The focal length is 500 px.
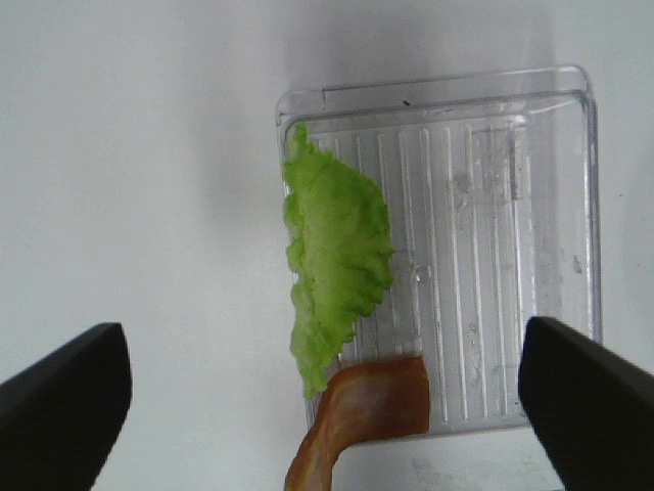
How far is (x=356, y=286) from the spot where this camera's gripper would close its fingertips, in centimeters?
14.3

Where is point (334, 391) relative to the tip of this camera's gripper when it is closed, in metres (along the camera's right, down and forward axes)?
(0.005, 0.056, 0.142)

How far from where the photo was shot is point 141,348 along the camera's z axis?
0.273m

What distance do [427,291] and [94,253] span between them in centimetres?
17.8

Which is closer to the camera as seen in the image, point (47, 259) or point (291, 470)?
point (291, 470)

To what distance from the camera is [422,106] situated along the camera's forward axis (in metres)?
0.264

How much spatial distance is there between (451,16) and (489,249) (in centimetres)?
12.3

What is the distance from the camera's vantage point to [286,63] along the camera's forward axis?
0.849 ft

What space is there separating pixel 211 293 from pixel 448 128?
15.3cm

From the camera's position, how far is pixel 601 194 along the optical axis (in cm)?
27.3

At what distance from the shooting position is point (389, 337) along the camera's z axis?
27.8cm

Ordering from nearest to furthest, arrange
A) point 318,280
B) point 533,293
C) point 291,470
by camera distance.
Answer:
point 291,470 < point 318,280 < point 533,293

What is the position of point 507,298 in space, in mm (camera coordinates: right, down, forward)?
(100, 41, 278)

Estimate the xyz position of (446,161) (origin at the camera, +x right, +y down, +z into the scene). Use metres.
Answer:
(0.064, -0.033, 0.267)

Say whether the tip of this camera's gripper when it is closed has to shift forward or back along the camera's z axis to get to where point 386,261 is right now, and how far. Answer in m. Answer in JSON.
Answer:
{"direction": "forward", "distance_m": 0.147}

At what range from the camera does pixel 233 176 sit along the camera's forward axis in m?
0.264

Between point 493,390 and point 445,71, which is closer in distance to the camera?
point 445,71

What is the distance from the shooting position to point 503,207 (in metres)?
0.272

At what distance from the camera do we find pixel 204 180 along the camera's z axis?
0.865 ft

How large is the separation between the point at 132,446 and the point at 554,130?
11.19 inches

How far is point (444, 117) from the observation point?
0.265m

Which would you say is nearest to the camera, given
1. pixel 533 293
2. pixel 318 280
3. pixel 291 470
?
pixel 291 470

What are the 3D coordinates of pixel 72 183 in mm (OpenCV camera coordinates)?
(-130, -20, 261)

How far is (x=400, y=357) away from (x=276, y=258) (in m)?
0.088

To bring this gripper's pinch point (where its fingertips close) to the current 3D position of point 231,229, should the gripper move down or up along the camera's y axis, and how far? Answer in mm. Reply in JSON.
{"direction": "up", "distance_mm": 28}

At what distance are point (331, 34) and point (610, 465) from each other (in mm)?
224

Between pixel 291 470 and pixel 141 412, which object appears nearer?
pixel 291 470
